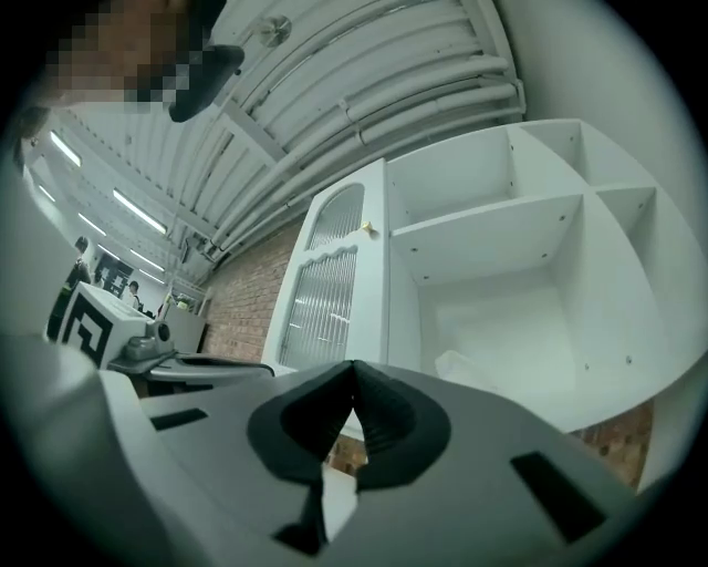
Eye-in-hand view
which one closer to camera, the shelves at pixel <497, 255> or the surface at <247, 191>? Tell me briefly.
I'd say the shelves at pixel <497, 255>.
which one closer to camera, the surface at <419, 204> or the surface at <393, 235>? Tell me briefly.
I'd say the surface at <393, 235>.
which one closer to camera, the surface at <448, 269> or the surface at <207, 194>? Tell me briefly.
I'd say the surface at <448, 269>.
